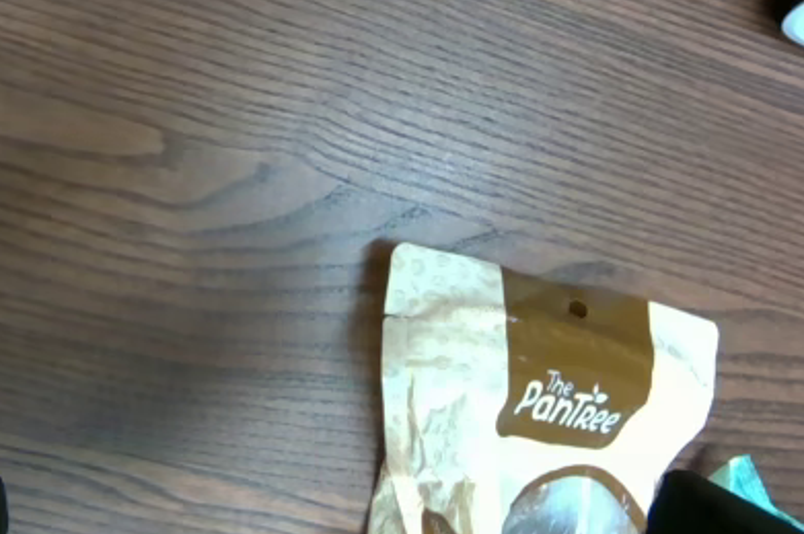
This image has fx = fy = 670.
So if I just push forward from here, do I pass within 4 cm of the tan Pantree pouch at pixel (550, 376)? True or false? False
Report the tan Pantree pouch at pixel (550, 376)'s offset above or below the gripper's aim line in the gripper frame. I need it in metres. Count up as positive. -0.066
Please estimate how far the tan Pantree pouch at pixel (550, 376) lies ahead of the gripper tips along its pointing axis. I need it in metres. 0.123
